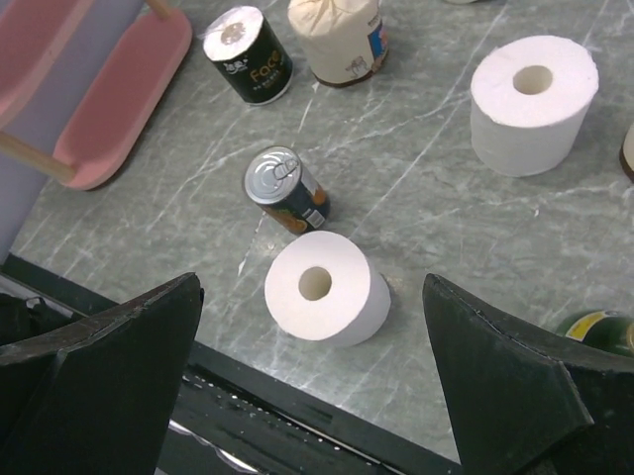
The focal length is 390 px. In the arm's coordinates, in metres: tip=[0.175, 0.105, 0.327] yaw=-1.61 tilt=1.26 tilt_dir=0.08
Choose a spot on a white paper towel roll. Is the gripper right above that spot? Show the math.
White paper towel roll: pixel (533, 88)
Where the gripper would land: (422, 349)
Offset right in the image ≈ 0.145 m
Offset up in the image ≈ 0.250 m
Image right, in the arm's axes = (cos(yaw), sin(yaw)) = (cos(-1.61), sin(-1.61)) = (-0.039, -0.999)
Image up, in the arm's axes = (-sin(yaw), cos(yaw)) = (0.999, -0.039)
Move = offset right × image right + offset up × image up = 0.145 × (-0.039, -0.999) + 0.250 × (0.999, -0.039) = (0.244, -0.155) m
Target = tip + move = (0.175, 0.105) + (0.244, -0.155) = (0.419, -0.050) m
Length of the move = √(0.244² + (-0.155)²) = 0.289 m
Lined up (within 0.02 m)? 0.289 ≥ 0.02, so no
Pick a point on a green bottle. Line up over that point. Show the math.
Green bottle: pixel (606, 331)
Where the gripper would land: (422, 349)
Offset right in the image ≈ 0.143 m
Offset up in the image ≈ -0.001 m
Image right, in the arm's axes = (cos(yaw), sin(yaw)) = (cos(-1.61), sin(-1.61)) = (-0.039, -0.999)
Image up, in the arm's axes = (-sin(yaw), cos(yaw)) = (0.999, -0.039)
Move = offset right × image right + offset up × image up = 0.143 × (-0.039, -0.999) + (-0.001) × (0.999, -0.039) = (-0.007, -0.143) m
Target = tip + move = (0.175, 0.105) + (-0.007, -0.143) = (0.168, -0.038) m
Length of the move = √((-0.007)² + (-0.143)²) = 0.143 m
Lined up already (within 0.02 m)? 0.143 ≥ 0.02, so no
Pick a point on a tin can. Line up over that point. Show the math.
Tin can: pixel (280, 185)
Where the gripper would land: (422, 349)
Offset right in the image ≈ -0.126 m
Offset up in the image ≈ 0.171 m
Image right, in the arm's axes = (cos(yaw), sin(yaw)) = (cos(-1.61), sin(-1.61)) = (-0.039, -0.999)
Image up, in the arm's axes = (-sin(yaw), cos(yaw)) = (0.999, -0.039)
Move = offset right × image right + offset up × image up = -0.126 × (-0.039, -0.999) + 0.171 × (0.999, -0.039) = (0.176, 0.119) m
Target = tip + move = (0.175, 0.105) + (0.176, 0.119) = (0.351, 0.224) m
Length of the move = √(0.176² + 0.119²) = 0.212 m
Lined up already (within 0.02 m)? 0.212 ≥ 0.02, so no
